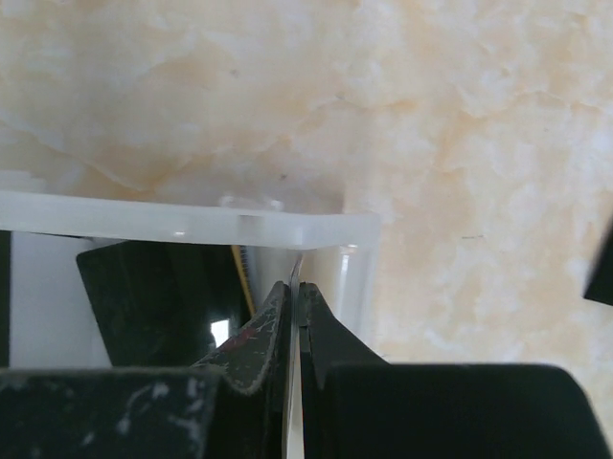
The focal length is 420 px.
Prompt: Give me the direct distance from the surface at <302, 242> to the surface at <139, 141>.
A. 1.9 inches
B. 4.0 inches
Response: B

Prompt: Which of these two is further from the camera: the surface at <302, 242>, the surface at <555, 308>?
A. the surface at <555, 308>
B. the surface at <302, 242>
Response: A

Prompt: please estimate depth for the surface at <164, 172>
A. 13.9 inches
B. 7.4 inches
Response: B

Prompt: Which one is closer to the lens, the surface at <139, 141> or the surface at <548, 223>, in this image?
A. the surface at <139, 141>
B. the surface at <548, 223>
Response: A

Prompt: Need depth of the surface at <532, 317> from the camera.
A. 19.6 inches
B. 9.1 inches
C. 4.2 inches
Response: B

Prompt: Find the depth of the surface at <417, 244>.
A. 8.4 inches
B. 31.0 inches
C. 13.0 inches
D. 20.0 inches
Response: A

